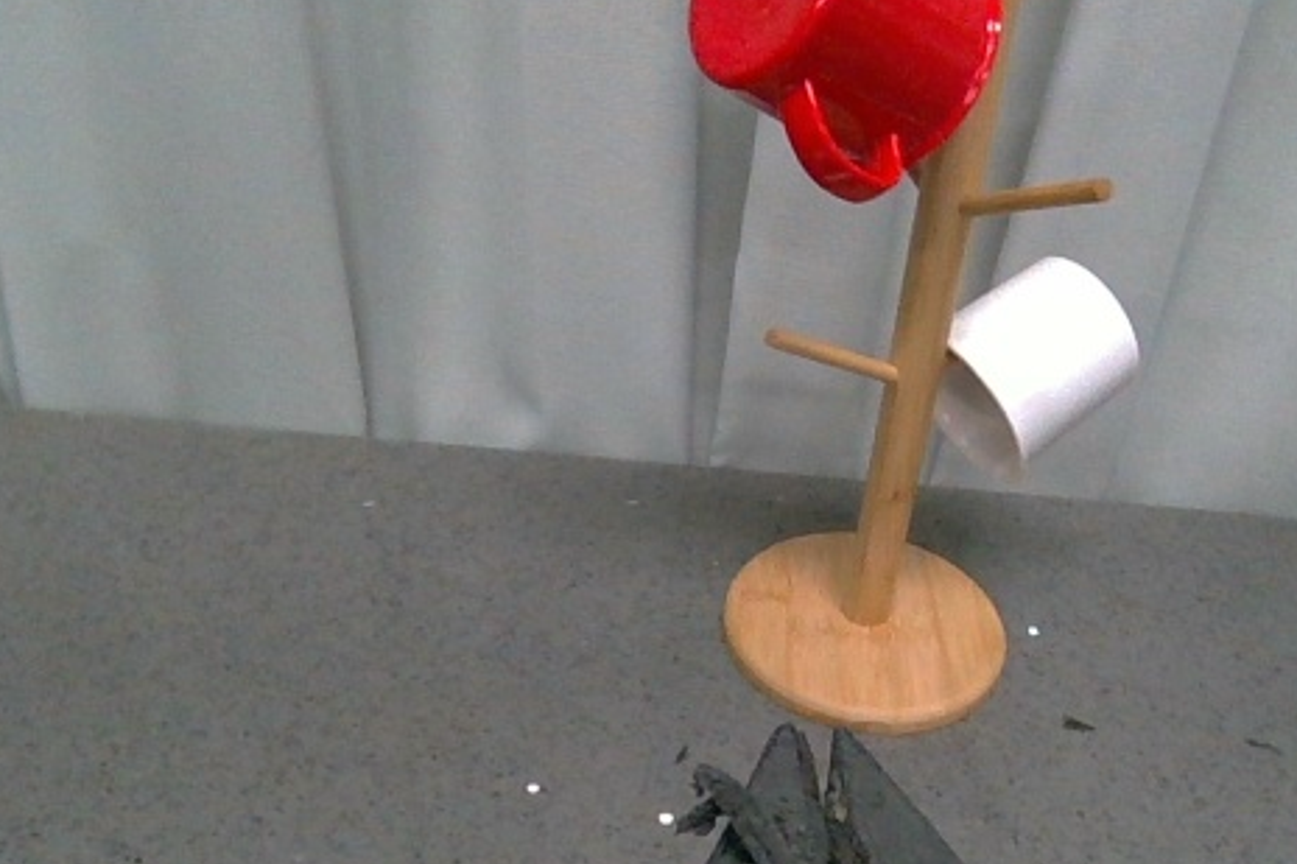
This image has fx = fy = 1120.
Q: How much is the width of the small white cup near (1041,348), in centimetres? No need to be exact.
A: roughly 6 centimetres
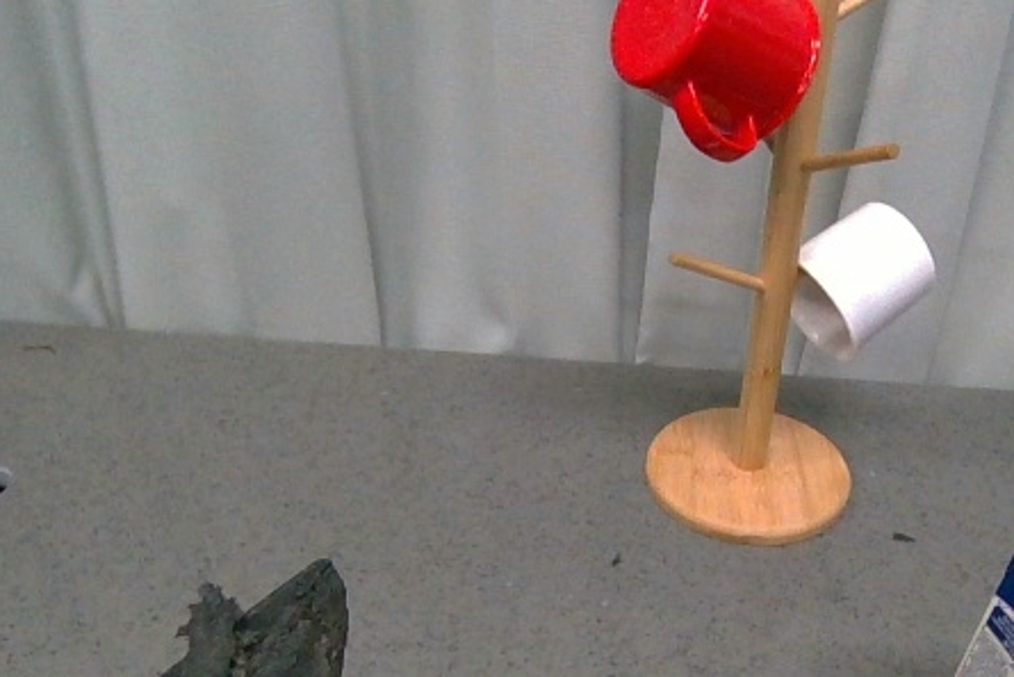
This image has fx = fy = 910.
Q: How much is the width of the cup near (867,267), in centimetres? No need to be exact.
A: roughly 6 centimetres
